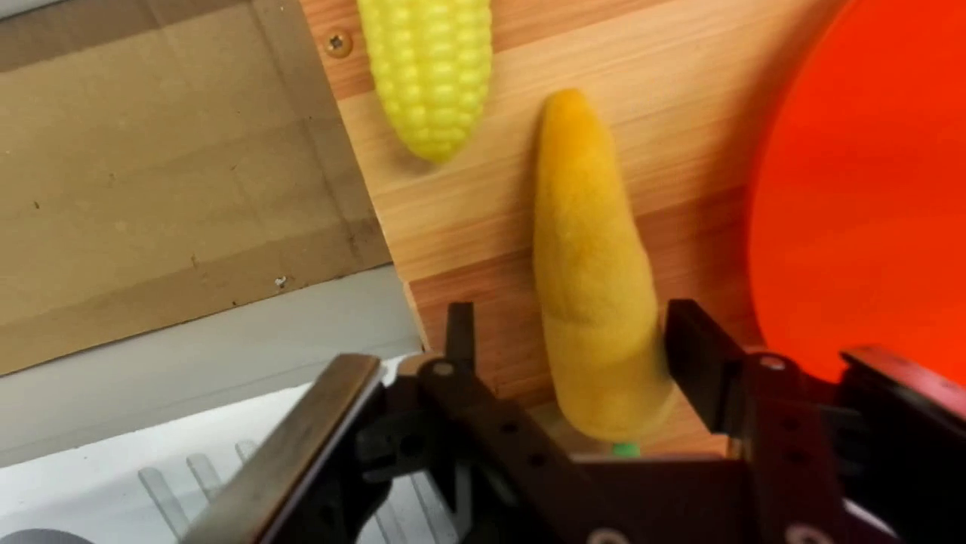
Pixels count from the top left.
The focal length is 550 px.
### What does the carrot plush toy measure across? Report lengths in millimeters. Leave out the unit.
33

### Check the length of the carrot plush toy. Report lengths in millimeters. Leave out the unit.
105

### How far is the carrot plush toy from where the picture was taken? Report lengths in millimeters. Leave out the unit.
148

